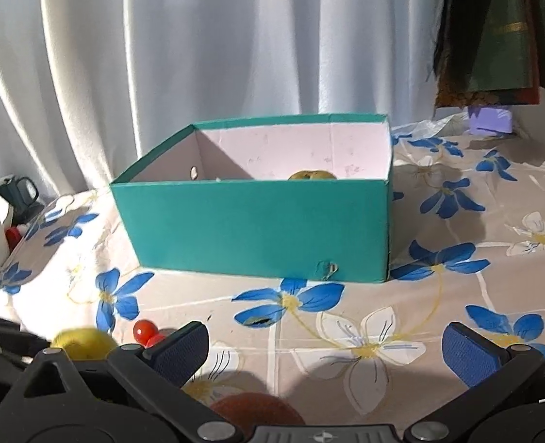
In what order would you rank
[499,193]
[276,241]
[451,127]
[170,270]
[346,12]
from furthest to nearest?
[451,127], [346,12], [499,193], [170,270], [276,241]

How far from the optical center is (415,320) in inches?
11.21

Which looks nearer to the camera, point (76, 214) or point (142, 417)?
point (142, 417)

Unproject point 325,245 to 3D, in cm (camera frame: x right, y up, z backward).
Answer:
(4.9, -2.2, -32.7)

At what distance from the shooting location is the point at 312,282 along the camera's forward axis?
0.351 meters

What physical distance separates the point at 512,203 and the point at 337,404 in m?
0.368

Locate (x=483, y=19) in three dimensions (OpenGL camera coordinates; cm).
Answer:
(26.8, 27.7, -36.6)

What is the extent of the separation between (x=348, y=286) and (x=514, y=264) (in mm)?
180

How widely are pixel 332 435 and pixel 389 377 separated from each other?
0.220 metres

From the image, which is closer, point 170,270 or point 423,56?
point 170,270

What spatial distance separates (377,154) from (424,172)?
10.2cm

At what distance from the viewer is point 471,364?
9.5 centimetres

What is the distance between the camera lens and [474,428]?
51 mm

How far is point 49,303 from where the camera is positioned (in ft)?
1.265

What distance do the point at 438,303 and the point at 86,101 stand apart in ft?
2.061

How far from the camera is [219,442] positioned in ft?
0.175

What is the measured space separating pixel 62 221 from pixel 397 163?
1.953 ft

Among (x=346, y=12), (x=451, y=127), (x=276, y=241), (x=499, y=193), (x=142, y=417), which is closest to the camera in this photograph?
(x=142, y=417)

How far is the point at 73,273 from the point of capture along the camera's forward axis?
1.414 ft

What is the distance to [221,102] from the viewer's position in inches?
25.00

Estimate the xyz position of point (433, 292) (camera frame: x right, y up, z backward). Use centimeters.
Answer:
(14.8, -6.6, -30.7)

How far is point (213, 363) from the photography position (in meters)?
0.285

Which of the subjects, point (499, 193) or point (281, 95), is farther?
point (281, 95)
